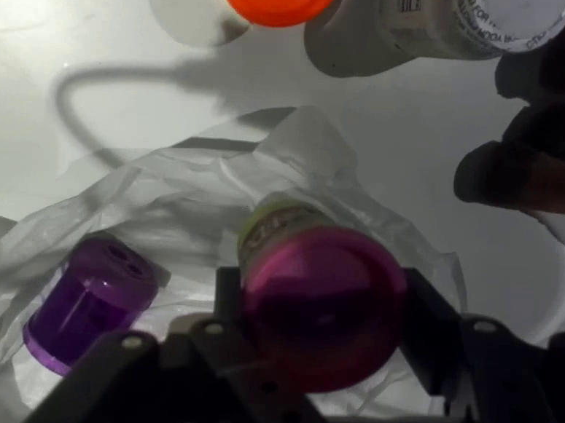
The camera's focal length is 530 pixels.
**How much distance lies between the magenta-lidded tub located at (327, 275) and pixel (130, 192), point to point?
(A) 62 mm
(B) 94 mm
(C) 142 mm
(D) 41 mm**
B

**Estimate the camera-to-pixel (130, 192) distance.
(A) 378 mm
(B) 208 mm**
B

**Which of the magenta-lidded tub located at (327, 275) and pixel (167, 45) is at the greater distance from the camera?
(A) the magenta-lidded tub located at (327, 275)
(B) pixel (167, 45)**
B

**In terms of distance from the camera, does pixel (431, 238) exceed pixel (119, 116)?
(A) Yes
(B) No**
A

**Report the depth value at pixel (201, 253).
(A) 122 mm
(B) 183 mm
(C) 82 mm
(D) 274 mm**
D

